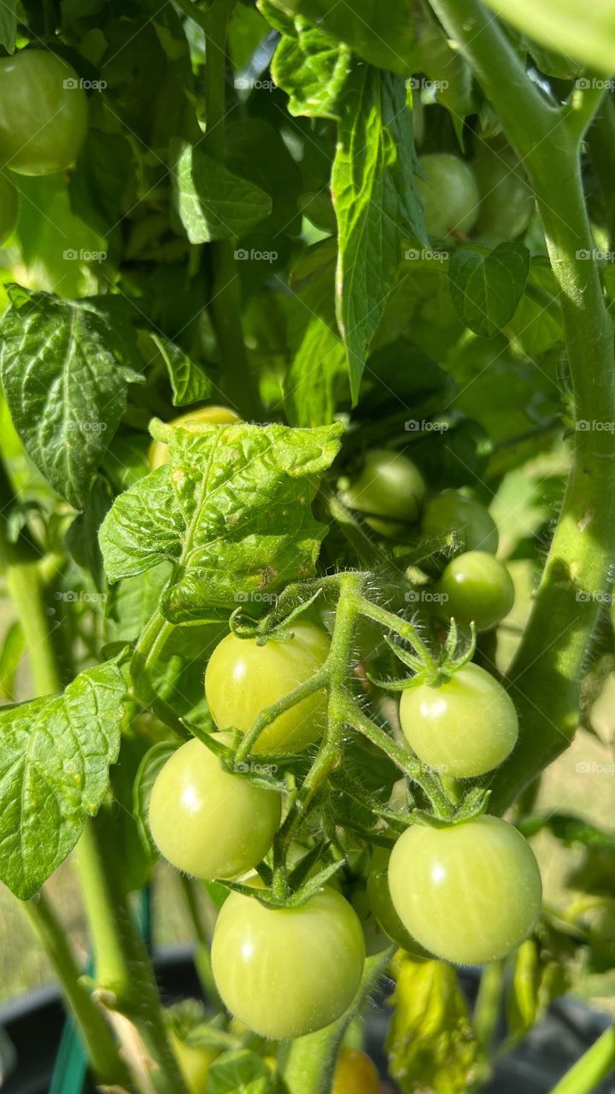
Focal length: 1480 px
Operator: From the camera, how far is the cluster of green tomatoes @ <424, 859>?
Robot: Close to 27.0 cm.
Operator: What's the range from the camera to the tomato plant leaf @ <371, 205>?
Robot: I'd estimate 29.4 cm.
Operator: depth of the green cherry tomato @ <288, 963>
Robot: It's roughly 26.5 cm from the lens.
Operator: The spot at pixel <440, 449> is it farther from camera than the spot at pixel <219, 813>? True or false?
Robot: true
